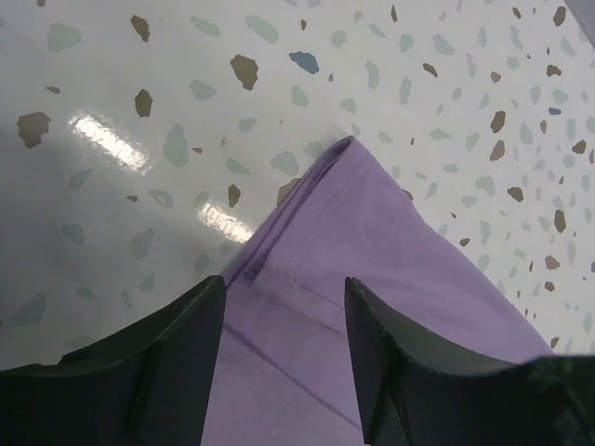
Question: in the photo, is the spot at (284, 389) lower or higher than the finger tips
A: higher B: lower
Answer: B

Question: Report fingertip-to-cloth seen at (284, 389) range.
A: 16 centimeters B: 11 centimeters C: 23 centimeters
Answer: B

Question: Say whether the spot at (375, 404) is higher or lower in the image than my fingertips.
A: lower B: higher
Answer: A

